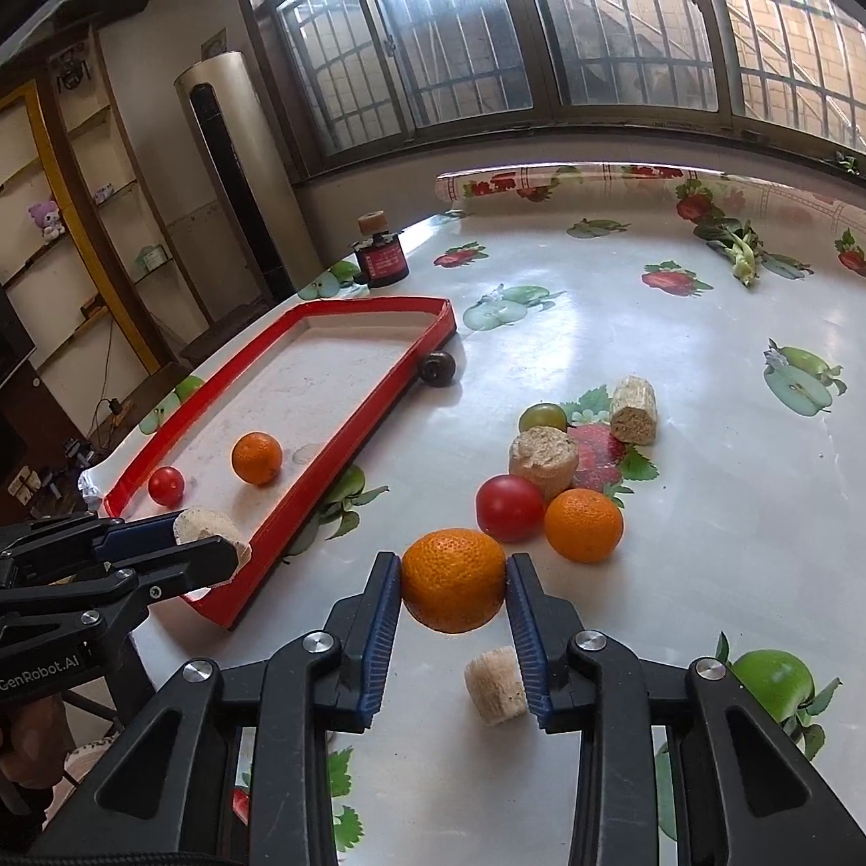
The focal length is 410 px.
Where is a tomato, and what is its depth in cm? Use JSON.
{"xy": [511, 506], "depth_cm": 18.6}
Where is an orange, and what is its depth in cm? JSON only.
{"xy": [452, 569], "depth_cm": 11.6}
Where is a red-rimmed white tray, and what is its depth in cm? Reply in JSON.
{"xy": [323, 374], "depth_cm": 34.7}
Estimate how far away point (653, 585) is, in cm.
16.4
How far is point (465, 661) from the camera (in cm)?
16.3
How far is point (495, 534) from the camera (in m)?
0.19
